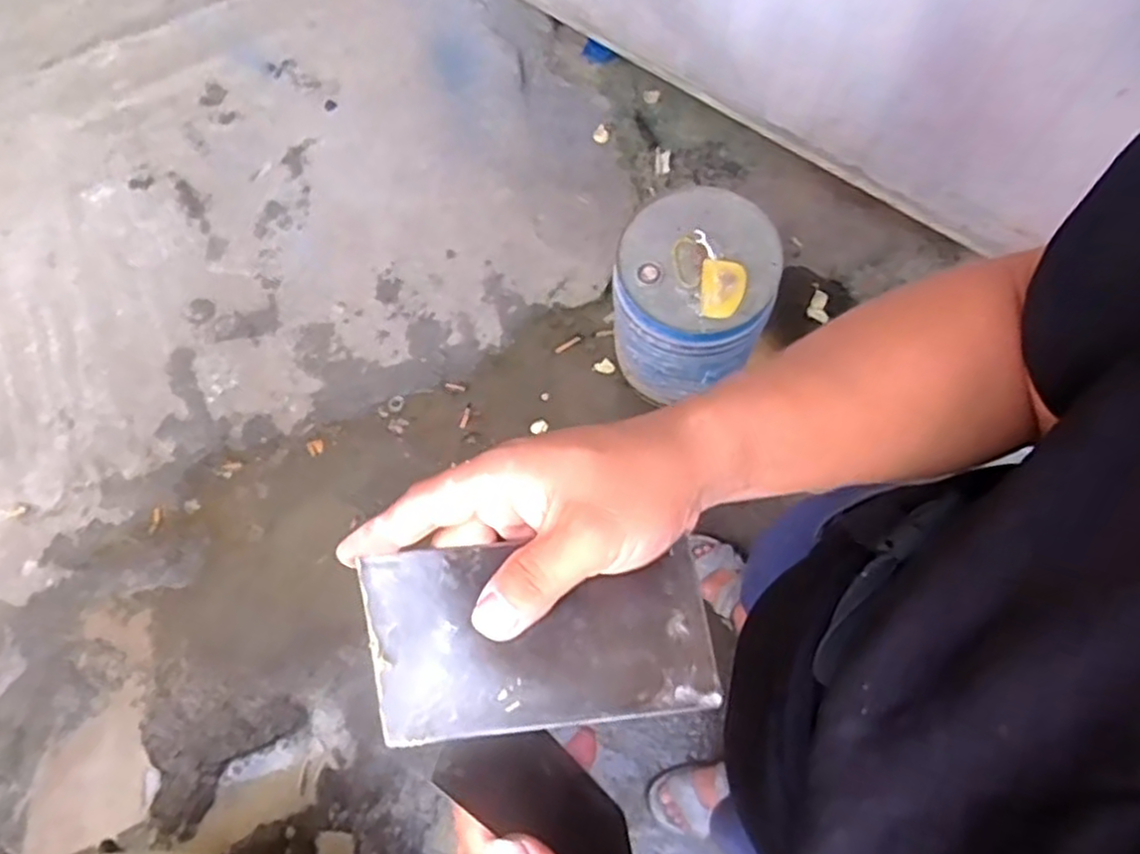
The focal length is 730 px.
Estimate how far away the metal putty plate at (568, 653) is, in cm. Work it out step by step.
Opposite edges: (370, 653), (706, 612)
Actual span: about 13.4 cm
Span in the image = sqrt((706 - 370)^2 + (653 - 612)^2) = 338 px
Depth = focal length * actual span / span in the image = 730 * 13.4 / 338 = 28.9 cm
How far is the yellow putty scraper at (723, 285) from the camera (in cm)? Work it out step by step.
Opposite edges: (722, 259), (722, 319)
Actual span: about 9.3 cm
Span in the image = 319 - 259 = 60 px
Depth = focal length * actual span / span in the image = 730 * 9.3 / 60 = 113.2 cm
